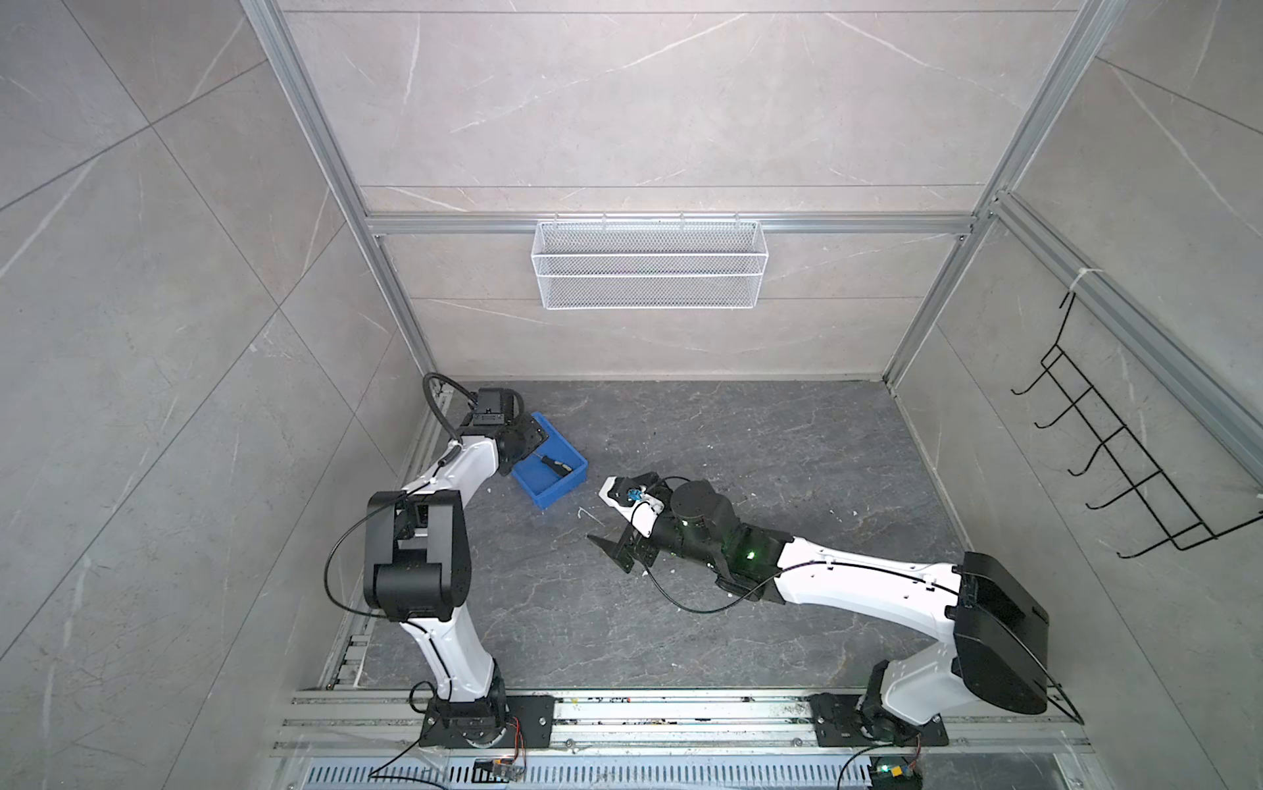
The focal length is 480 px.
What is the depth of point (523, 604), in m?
0.872
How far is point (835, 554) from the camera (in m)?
0.536
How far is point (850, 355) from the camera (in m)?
1.227
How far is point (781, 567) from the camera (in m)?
0.552
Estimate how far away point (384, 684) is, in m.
0.789
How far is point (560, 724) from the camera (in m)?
0.760
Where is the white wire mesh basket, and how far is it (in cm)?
(568, 272), 102.6 cm
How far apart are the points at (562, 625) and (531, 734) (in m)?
0.167
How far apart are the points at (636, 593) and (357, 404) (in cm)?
65.7
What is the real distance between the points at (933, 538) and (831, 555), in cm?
56.9
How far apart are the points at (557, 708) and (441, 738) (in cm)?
17.7
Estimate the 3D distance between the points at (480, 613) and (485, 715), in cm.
23.9
